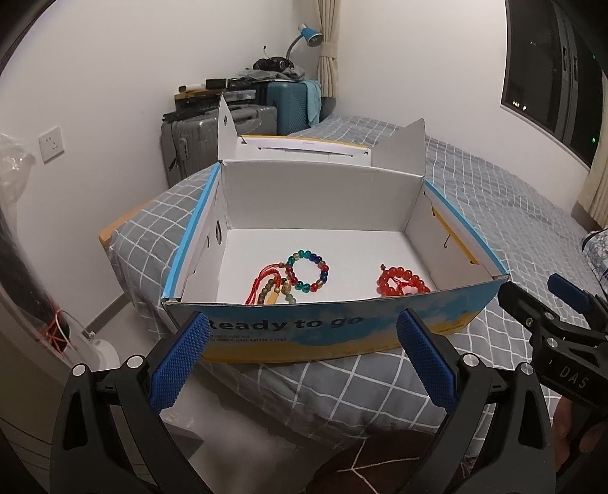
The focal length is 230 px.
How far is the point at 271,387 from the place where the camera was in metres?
0.238

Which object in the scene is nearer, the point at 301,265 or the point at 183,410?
the point at 301,265

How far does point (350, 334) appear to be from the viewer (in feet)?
0.637

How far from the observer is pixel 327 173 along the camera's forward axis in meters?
0.335

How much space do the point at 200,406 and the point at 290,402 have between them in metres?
0.603

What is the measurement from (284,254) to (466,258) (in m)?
0.264

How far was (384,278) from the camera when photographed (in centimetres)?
32.6

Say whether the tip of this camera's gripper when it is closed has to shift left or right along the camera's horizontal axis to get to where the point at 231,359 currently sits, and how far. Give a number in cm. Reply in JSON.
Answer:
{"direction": "left", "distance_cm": 7.2}

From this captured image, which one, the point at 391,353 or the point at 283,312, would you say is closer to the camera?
the point at 283,312

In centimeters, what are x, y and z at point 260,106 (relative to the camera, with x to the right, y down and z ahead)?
(-17.8, -60.8, 84.7)

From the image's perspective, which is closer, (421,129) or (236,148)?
(421,129)

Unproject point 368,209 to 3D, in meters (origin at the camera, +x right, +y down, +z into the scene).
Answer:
(0.112, -0.069, 0.386)

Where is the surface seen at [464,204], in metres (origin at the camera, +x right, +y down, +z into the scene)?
(0.533, -0.151, 0.626)

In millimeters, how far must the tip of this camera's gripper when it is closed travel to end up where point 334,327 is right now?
62

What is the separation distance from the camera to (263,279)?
0.307m

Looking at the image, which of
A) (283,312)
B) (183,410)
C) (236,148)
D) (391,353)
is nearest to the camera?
(283,312)

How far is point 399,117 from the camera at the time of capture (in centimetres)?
108.9

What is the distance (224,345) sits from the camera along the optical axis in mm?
184

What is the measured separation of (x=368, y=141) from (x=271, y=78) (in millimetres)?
542

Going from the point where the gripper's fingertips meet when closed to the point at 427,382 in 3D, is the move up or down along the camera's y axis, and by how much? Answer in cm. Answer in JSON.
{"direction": "down", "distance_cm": 1.7}

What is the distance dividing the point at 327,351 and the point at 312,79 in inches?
54.31

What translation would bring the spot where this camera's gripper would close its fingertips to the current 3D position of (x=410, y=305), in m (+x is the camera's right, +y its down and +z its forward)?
(0.088, 0.010, 0.042)

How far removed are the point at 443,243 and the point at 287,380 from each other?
0.290m

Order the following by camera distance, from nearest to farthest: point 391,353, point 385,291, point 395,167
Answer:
point 391,353 → point 385,291 → point 395,167

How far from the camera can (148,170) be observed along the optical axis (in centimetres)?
74.1

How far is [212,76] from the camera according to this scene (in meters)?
0.769

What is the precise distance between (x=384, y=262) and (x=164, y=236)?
1.194ft
